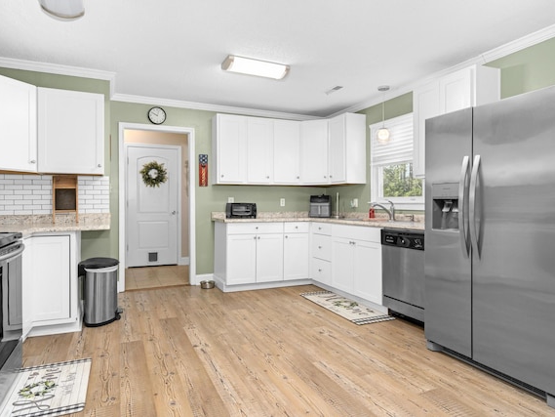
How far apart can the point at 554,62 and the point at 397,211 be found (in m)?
2.12

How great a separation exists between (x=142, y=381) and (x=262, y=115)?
408 centimetres

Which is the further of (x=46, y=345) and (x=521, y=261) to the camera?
(x=46, y=345)

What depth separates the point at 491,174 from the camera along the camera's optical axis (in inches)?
95.1

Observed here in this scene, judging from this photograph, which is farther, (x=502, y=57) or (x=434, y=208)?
(x=502, y=57)

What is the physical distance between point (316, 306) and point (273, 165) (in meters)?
2.11

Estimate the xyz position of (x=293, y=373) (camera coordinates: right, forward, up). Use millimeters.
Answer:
(103, 2509, -1096)

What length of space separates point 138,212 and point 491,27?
5.60 m

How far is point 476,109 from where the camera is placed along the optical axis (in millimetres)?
2526

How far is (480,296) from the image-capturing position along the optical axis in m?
2.48

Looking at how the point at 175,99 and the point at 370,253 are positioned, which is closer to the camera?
the point at 370,253

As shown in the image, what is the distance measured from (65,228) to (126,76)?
1828 mm

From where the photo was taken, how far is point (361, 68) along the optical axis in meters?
3.88

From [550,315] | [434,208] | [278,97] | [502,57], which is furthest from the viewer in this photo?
[278,97]

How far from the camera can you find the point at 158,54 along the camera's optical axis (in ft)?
11.3

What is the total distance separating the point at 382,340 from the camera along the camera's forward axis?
122 inches

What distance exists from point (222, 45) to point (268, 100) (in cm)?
173

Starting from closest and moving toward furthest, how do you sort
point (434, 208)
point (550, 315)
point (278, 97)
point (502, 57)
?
point (550, 315), point (434, 208), point (502, 57), point (278, 97)

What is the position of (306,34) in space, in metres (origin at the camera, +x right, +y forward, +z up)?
(0.24, 3.09, 1.42)

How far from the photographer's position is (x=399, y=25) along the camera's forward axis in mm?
2936

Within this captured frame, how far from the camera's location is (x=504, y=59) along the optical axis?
3.38 metres

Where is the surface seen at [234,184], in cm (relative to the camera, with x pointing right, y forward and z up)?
(-59, 514, 33)

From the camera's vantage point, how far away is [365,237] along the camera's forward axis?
3.99 metres
